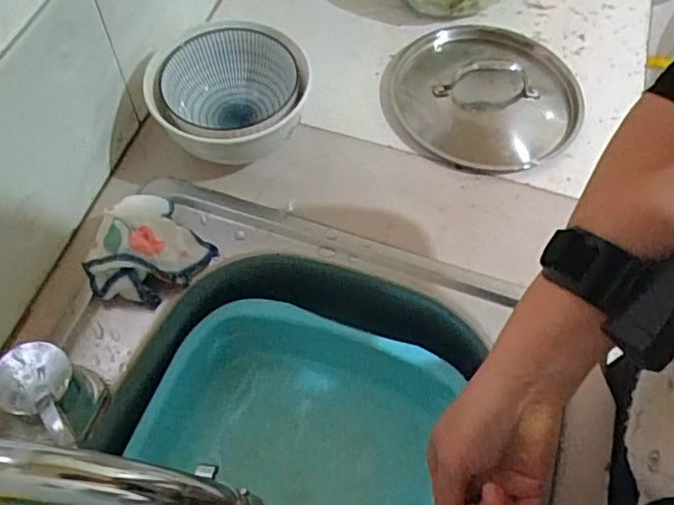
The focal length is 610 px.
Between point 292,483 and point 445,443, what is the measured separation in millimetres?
261

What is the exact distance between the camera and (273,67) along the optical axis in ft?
1.962

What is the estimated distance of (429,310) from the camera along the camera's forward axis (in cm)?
56.0

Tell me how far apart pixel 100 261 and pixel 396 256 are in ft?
0.852

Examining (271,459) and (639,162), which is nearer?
(639,162)

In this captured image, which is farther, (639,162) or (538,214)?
(538,214)

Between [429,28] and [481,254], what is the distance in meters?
0.296

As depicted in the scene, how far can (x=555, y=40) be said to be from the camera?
2.368 ft

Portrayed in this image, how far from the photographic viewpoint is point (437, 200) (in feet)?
1.983

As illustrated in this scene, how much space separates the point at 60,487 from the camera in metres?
0.230

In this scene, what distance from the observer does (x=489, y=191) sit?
2.010ft

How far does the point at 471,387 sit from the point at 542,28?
0.523 meters

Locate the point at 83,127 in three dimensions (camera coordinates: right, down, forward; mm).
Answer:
(-220, -109, 530)

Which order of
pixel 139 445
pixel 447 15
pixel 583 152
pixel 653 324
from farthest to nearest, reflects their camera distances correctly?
1. pixel 447 15
2. pixel 583 152
3. pixel 139 445
4. pixel 653 324

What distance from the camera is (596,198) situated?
0.368m

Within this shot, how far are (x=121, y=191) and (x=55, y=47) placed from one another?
0.536 feet

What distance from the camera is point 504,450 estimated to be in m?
0.365

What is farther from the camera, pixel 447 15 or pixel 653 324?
pixel 447 15

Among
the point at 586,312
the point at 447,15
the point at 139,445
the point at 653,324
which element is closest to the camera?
the point at 653,324

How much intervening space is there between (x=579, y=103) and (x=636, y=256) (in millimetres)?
387

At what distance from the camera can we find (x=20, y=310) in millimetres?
513

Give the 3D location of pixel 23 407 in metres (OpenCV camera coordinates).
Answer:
(-0.202, 0.100, 0.393)

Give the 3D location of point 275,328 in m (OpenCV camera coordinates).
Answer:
(-0.060, 0.074, 0.592)
